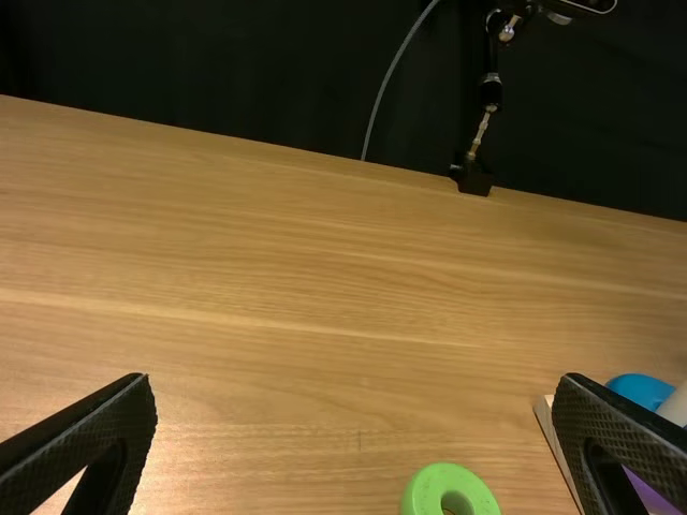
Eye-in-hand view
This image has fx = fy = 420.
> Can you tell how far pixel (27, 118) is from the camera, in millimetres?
486 millimetres
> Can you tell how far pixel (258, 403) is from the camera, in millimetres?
254 millimetres
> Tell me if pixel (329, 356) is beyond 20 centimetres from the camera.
yes
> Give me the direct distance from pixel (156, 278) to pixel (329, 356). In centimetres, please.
15 centimetres
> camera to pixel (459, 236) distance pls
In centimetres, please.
49 centimetres
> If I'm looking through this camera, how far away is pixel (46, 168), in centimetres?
41 centimetres
